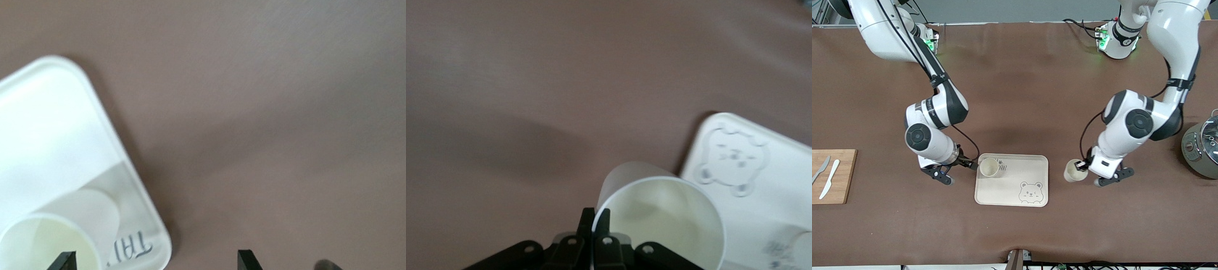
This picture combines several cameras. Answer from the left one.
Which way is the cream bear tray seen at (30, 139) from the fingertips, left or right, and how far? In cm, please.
left: 12.1cm
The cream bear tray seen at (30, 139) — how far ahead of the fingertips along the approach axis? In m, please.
about 0.099m
